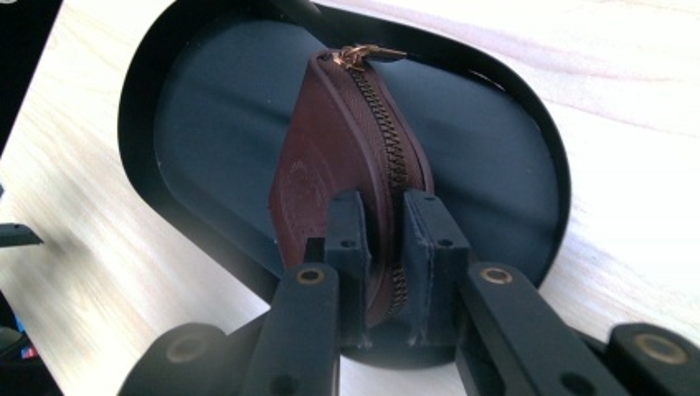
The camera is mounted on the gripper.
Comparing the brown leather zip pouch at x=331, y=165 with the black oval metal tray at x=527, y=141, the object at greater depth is the black oval metal tray.
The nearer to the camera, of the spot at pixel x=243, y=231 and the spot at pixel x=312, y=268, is the spot at pixel x=312, y=268.
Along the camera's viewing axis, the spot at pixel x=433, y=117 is 18.4 cm out.
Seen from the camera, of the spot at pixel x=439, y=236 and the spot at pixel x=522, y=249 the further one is the spot at pixel x=522, y=249.
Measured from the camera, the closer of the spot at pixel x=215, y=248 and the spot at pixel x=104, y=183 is the spot at pixel x=215, y=248.
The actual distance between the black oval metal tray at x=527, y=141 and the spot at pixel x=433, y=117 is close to 4.6 cm.
